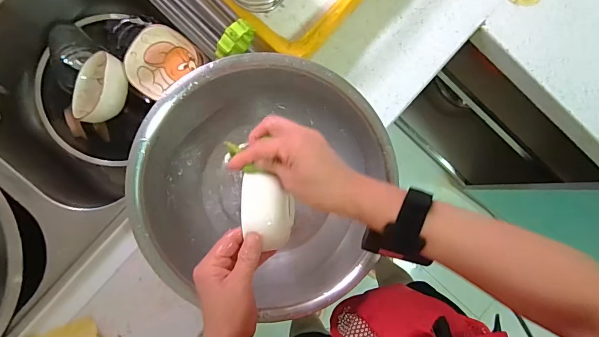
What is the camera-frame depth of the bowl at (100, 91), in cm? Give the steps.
Edges: (100, 50), (100, 123)
Real size across the line of sight ~ 10.3 cm
Size in pixels = 123 - 50 = 73 px
Focal length ~ 380 px
Distance = focal length * real size / size in pixels = 380 * 10.3 / 73 = 53.6 cm
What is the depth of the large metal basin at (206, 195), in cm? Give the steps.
Edges: (125, 183), (399, 183)
Real size across the line of sight ~ 33.9 cm
Size in pixels = 399 - 125 = 274 px
Distance = focal length * real size / size in pixels = 380 * 33.9 / 274 = 47.0 cm
